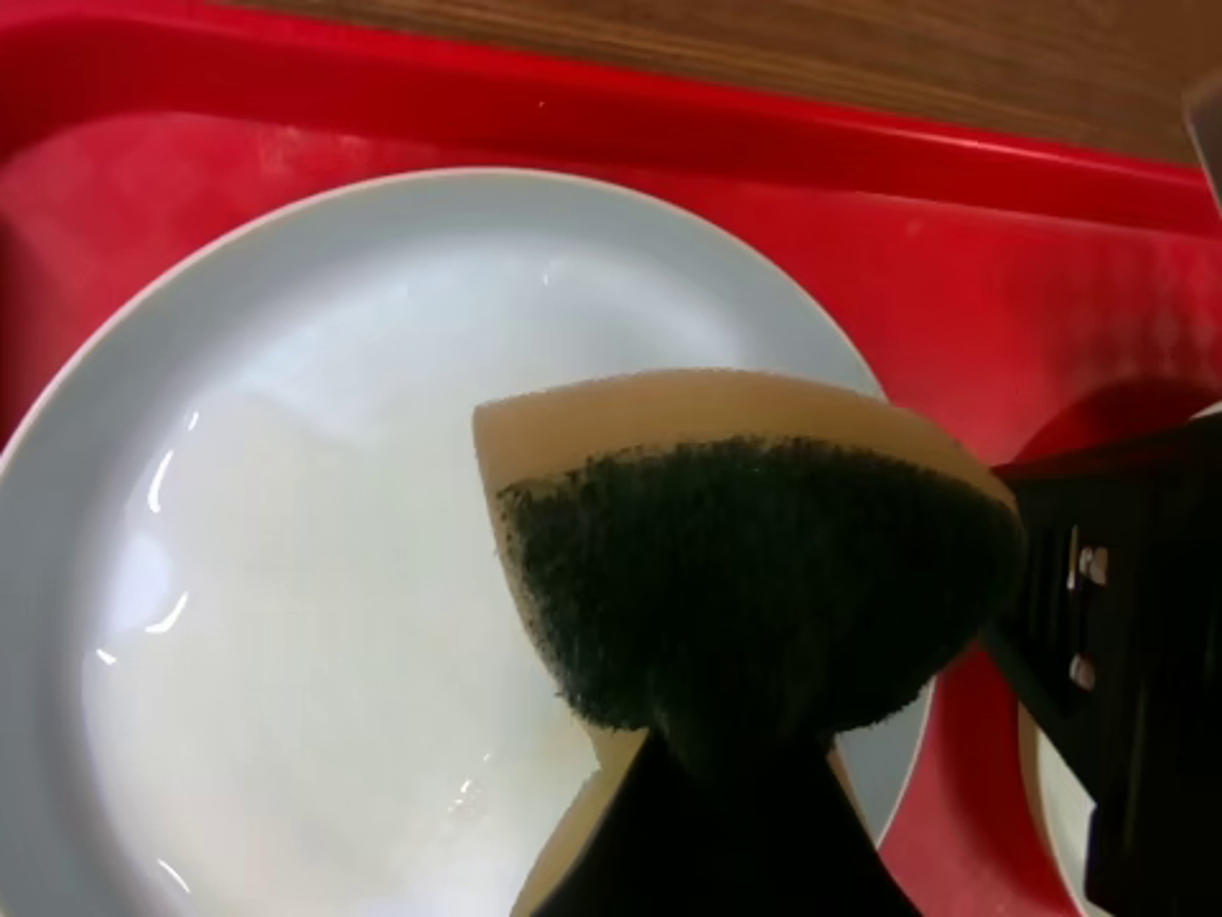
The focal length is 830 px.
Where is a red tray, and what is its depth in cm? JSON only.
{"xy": [1019, 268], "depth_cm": 23.5}
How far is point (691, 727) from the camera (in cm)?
7.5
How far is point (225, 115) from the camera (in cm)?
15.6
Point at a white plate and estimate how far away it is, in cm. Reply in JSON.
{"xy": [255, 727], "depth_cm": 16.0}
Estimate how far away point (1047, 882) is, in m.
0.242
